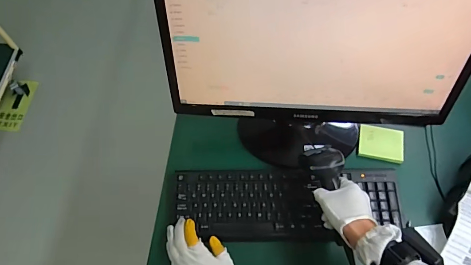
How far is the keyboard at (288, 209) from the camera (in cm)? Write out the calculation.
Endpoints: (173, 205), (399, 205)
Real size ≈ 41.4 cm
Apparent size = 399 − 173 = 226 px
Focal length ≈ 340 px
Depth = focal length × real size ÷ apparent size = 340 × 41.4 ÷ 226 = 62.3 cm
